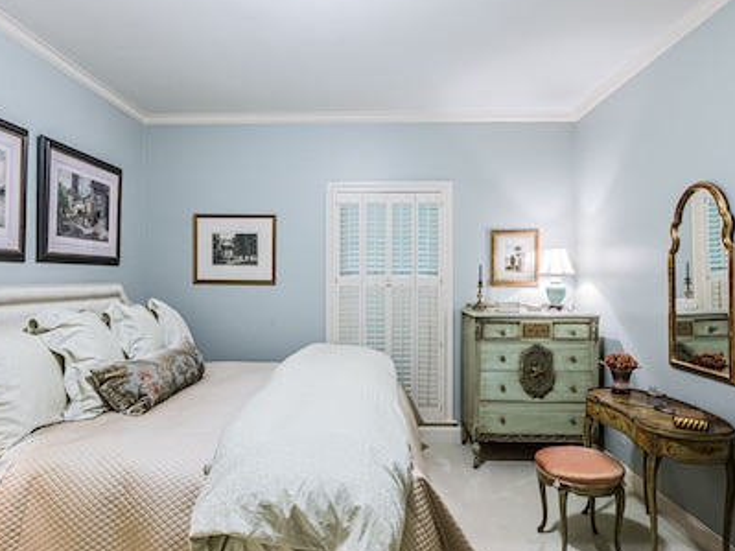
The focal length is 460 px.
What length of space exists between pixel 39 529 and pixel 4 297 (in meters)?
1.29

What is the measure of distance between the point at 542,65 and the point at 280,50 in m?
1.69

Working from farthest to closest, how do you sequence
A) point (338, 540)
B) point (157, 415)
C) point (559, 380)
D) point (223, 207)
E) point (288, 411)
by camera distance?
point (223, 207)
point (559, 380)
point (157, 415)
point (288, 411)
point (338, 540)

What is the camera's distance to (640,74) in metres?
2.95

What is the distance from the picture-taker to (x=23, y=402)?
1.78 m

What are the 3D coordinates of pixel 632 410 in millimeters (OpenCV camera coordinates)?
(1338, 680, 2352)

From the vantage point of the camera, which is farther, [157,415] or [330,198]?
[330,198]

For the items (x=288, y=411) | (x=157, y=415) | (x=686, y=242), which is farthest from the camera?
(x=686, y=242)

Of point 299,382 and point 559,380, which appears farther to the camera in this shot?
point 559,380

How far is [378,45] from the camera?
8.95 feet

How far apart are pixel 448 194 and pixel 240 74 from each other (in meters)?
1.86

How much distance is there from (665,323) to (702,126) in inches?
42.7

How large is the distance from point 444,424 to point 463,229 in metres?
1.64

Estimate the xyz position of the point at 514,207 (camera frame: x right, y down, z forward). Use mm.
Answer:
(1235, -572, 3898)

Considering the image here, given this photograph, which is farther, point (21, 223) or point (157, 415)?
point (21, 223)

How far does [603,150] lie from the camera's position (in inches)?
134

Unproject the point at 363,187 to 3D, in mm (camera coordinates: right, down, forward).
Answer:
(-35, -746, 3894)

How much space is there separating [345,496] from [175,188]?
3.35m

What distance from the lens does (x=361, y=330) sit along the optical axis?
3.90 meters

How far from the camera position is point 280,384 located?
82.0 inches

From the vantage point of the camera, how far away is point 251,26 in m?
2.52

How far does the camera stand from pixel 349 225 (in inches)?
154

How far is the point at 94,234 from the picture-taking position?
129 inches
